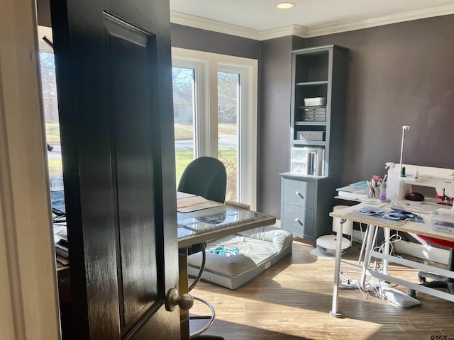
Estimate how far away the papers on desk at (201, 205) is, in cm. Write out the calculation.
Endpoints: (177, 211), (220, 203)
Actual span: about 24.1 cm
Span in pixels = sqrt((220 - 177)^2 + (211 - 203)^2) = 44 px
Focal length: about 350 px
Depth = focal length * actual span / span in pixels = 350 * 24.1 / 44 = 191.7 cm
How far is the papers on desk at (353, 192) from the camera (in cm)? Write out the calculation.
Endpoints: (335, 197), (367, 190)
Actual span: about 29.3 cm
Span in pixels = sqrt((367 - 335)^2 + (197 - 190)^2) = 33 px
Depth = focal length * actual span / span in pixels = 350 * 29.3 / 33 = 310.8 cm
